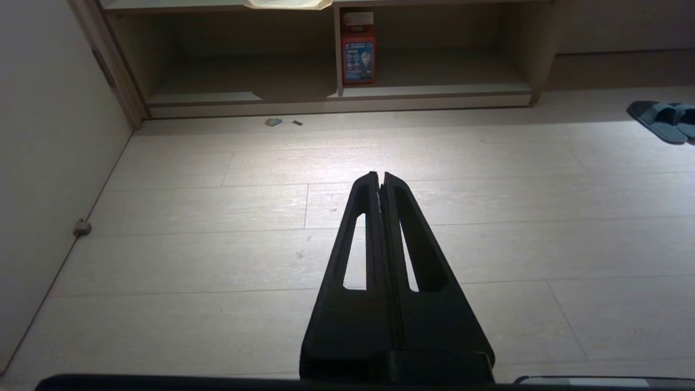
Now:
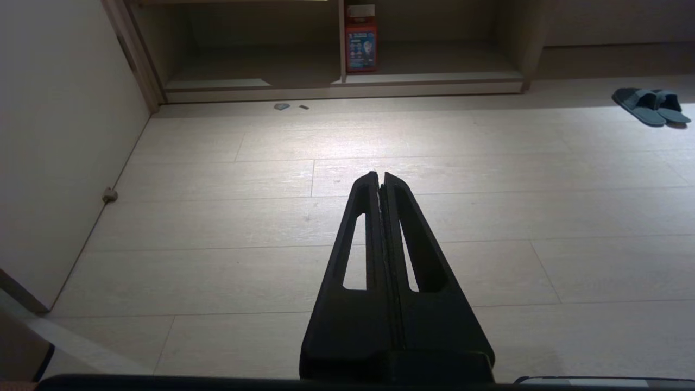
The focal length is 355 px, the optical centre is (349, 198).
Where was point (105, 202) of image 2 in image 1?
[76, 236]
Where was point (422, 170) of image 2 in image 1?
[425, 197]
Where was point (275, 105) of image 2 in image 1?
[266, 121]
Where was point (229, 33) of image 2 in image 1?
[218, 42]
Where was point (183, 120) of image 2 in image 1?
[167, 138]
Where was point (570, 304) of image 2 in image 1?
[597, 362]
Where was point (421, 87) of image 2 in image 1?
[423, 100]
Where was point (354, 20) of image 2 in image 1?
[351, 29]
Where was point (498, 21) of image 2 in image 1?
[504, 28]
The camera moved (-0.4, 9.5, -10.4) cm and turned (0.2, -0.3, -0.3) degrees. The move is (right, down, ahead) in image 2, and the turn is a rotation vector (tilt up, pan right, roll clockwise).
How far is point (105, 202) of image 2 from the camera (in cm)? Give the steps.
In image 1: (76, 236)
Lens distortion: small
With the camera's turn undone = (76, 236) rotated by (-0.2, 0.3, 0.3) degrees = (79, 236)
Shift in y = 236 − 202 = 34 px
Pixels from centre = 236 − 198 = 38 px
Depth = (focal length × move down − pixels from centre × move ahead) / shift = (355 × 9.5 − 38 × (-10.4)) / 34 = (3372.5 − (-395.2)) / 34 = 3767.7 / 34 = 110.8 cm
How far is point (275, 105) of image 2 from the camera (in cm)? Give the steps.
In image 1: (266, 121)
Lens distortion: small
With the camera's turn undone = (266, 121) rotated by (-0.2, 0.3, 0.3) degrees = (268, 122)
Shift in y = 122 − 105 = 17 px
Pixels from centre = 122 − 198 = -76 px
Depth = (focal length × move down − pixels from centre × move ahead) / shift = (355 × 9.5 − (-76) × (-10.4)) / 17 = (3372.5 − 790.4) / 17 = 2582.1 / 17 = 151.9 cm
